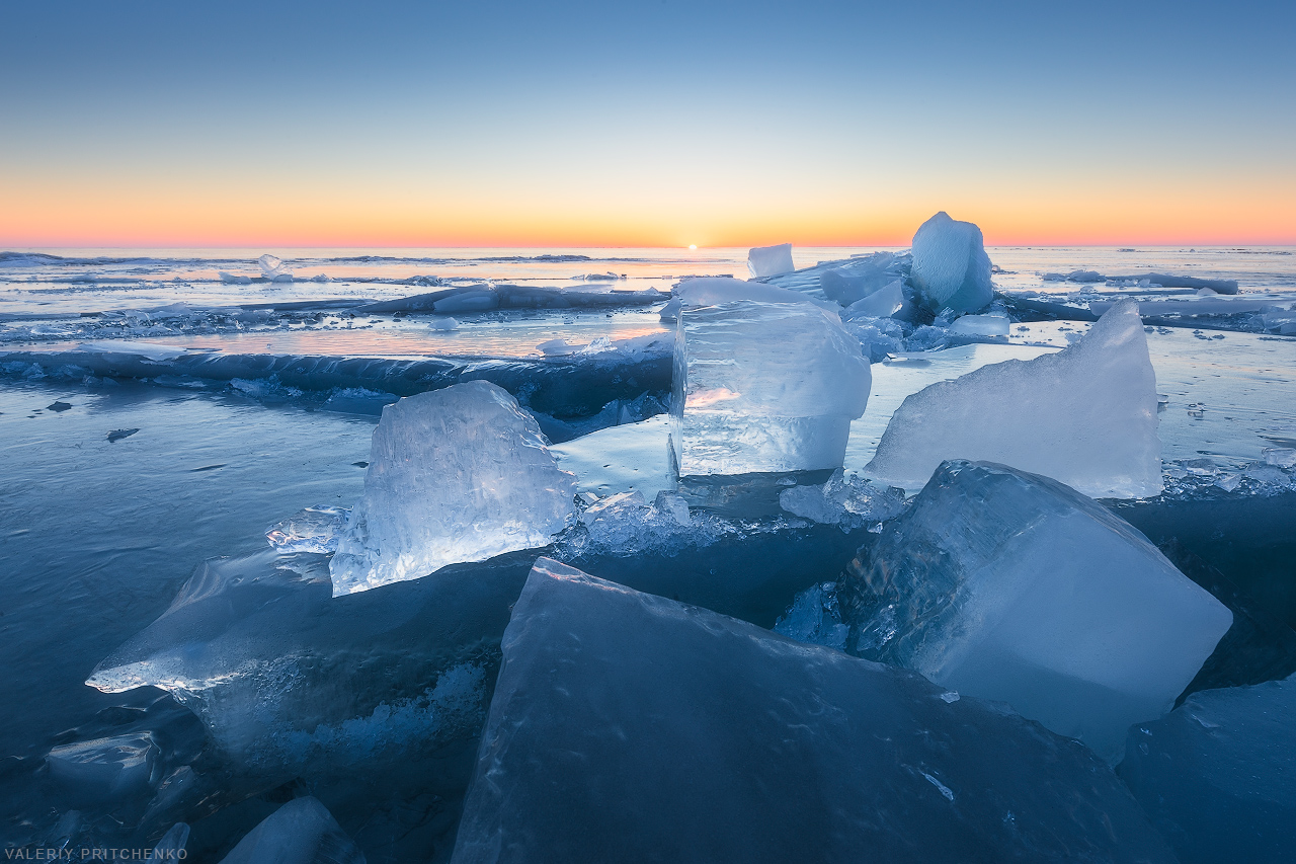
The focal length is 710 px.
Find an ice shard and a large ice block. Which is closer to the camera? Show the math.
Ice shard: pixel (758, 750), depth ~ 71.2 cm
Large ice block: pixel (323, 657), depth ~ 98.6 cm
Compare the depths: 71.2 < 98.6
Closer: ice shard
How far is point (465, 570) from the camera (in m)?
1.134
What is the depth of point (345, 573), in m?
1.069
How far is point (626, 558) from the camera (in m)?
1.165
